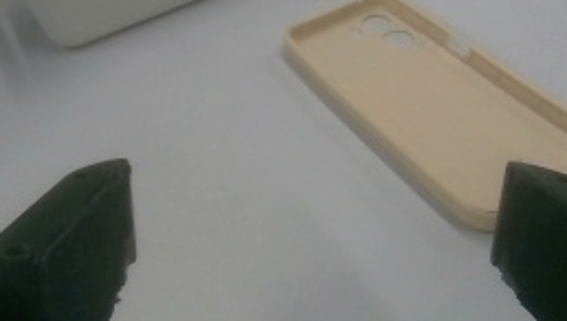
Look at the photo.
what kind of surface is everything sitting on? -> a plain, pale grey-white surface
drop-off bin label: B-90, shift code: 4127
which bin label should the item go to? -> B-90
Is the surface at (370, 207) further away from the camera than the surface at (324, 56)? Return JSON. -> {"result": false}
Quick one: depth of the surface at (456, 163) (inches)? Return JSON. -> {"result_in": 8.8}
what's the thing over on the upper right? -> a beige phone case
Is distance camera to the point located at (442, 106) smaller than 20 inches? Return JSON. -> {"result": true}
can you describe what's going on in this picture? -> a beige phone case lies open side up on a plain pale surface, with two dark gripper fingers poking in from the lower corners. part of a light-colored object with a rounded corner shows at the top left. the image is a bit blurry.
